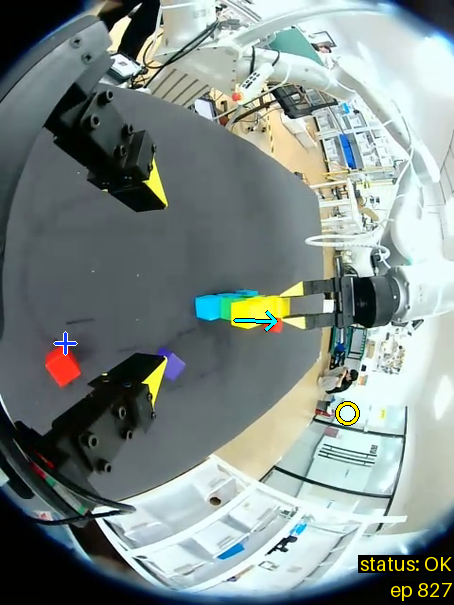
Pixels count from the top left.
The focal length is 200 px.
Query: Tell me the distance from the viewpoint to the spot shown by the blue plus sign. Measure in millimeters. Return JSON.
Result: {"estimate_mm": 155}
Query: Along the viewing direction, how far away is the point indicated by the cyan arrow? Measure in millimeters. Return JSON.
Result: {"estimate_mm": 414}
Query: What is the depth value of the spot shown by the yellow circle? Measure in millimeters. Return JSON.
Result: {"estimate_mm": 3633}
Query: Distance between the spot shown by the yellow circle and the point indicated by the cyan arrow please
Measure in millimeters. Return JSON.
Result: {"estimate_mm": 5175}
